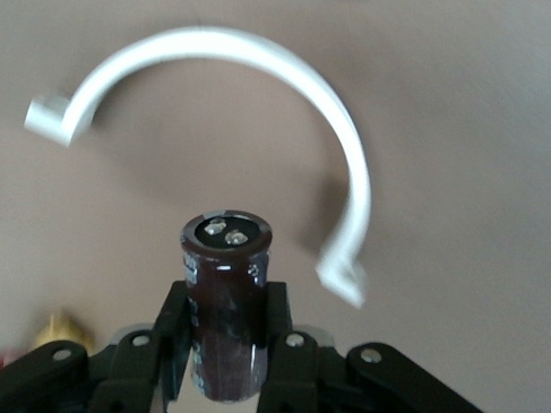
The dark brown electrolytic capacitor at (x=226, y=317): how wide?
Just about 2.5 cm.
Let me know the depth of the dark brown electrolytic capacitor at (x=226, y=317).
It's about 14.1 cm away.
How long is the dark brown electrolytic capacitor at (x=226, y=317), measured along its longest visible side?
6.6 cm end to end.
